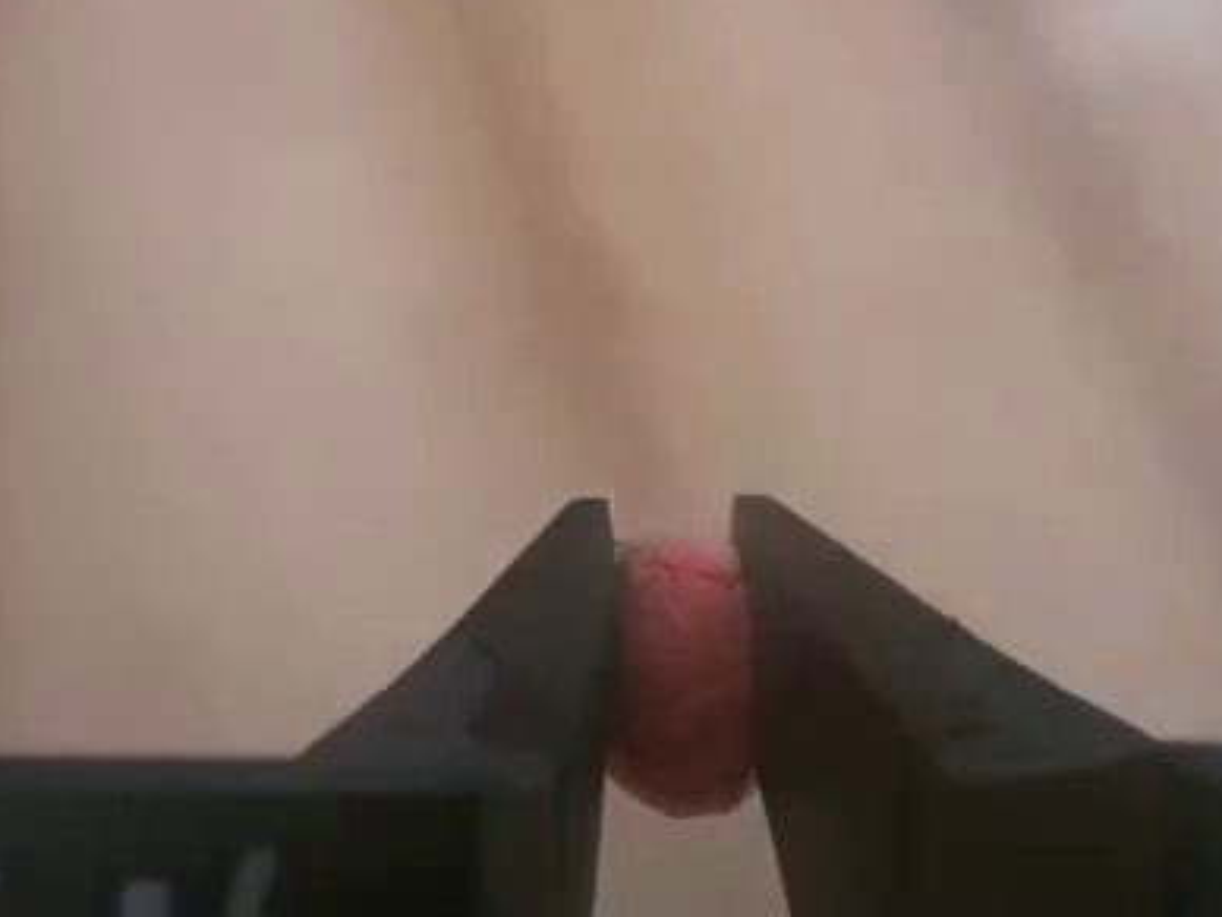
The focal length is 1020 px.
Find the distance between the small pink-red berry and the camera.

I'd say 3.5 inches.

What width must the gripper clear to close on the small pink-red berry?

The small pink-red berry: about 0.4 inches.

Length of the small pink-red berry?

0.9 inches end to end.

